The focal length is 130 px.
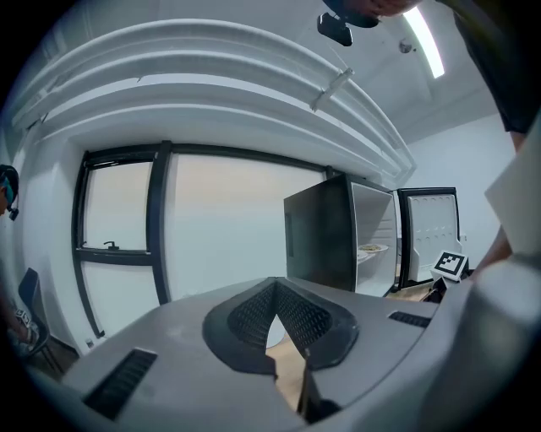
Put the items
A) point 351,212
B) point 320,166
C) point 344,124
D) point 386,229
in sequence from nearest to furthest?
point 351,212, point 386,229, point 344,124, point 320,166

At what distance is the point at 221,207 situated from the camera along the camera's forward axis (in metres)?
0.95

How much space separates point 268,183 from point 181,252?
2.977 ft

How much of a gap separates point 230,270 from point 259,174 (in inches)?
33.39

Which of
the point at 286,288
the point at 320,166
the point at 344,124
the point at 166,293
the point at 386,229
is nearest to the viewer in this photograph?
the point at 286,288

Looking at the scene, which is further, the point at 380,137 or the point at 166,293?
the point at 380,137

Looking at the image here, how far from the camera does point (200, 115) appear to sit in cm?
65.6

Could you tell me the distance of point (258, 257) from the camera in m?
1.01

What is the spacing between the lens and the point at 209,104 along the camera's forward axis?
2.205ft

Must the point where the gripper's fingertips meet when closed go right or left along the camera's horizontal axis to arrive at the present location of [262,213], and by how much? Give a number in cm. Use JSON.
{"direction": "left", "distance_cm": 9.6}

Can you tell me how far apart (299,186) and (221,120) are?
35.59 inches

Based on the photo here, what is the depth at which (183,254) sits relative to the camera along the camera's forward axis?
80.2 cm

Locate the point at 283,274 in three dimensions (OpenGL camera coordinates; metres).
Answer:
(0.094, -0.529, -1.074)

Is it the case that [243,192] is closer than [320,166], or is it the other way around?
[243,192]

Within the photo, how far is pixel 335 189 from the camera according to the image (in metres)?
0.33

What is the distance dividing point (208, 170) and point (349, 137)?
1460mm

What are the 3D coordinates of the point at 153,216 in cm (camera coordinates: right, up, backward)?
(-81.6, -0.7, -68.6)

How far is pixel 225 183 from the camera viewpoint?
0.98 meters

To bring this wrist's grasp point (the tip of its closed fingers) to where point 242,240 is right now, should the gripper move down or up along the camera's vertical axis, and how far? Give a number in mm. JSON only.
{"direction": "down", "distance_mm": 148}

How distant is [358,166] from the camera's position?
4.584 feet

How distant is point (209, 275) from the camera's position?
852 mm

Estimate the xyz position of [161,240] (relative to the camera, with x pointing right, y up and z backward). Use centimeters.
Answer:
(-76.9, -17.0, -70.5)

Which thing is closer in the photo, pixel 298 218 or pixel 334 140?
pixel 298 218

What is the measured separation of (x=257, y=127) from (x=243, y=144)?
21.6 centimetres

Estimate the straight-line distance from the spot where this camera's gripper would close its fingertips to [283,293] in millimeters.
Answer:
18

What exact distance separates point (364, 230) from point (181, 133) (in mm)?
1347

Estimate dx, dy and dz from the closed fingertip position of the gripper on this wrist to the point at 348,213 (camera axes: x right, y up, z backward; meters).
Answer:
(0.184, 0.060, -0.186)
